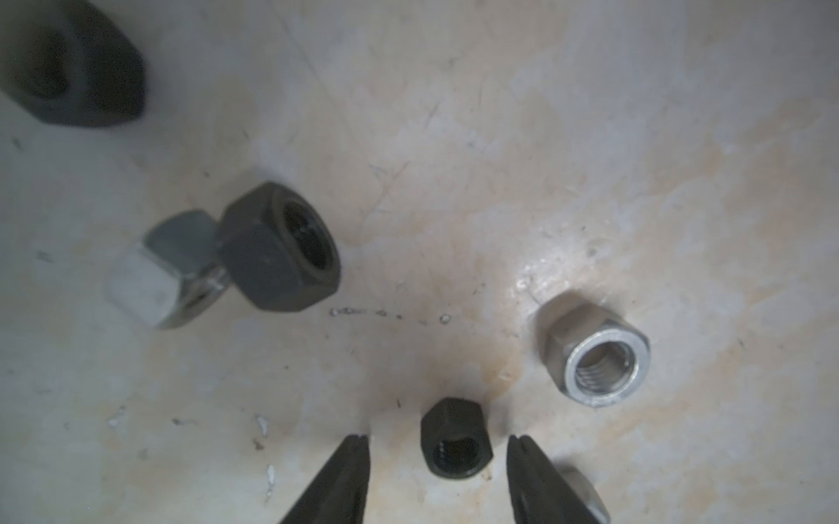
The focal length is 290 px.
1. Let me know the depth of the small black nut at x=456, y=438.
Options: 6 in | 16 in | 10 in | 4 in
4 in
2. Wider than 2 in? I mean the small black nut at x=456, y=438.
Options: Yes | No
No
